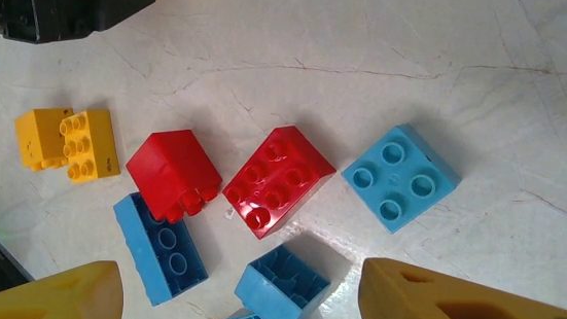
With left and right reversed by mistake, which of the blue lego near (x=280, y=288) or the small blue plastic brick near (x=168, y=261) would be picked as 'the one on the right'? the small blue plastic brick
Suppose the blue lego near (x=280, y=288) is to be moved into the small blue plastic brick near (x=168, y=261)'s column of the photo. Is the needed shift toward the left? yes
